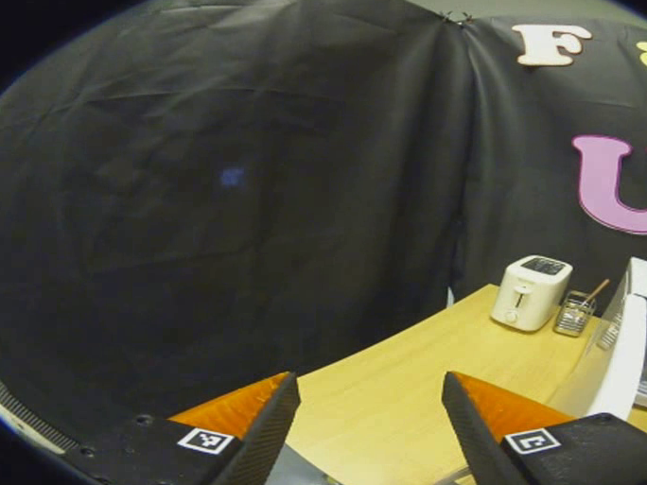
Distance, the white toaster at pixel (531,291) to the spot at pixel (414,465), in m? 0.443 m or so.
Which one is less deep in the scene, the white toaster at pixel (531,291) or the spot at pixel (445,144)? Looks like the white toaster at pixel (531,291).
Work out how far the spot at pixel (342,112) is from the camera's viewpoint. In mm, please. I'd estimate 571 mm.
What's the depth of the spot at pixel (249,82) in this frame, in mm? It's about 464 mm away.
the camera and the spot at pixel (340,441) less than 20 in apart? Yes.
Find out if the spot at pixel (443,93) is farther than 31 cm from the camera Yes.
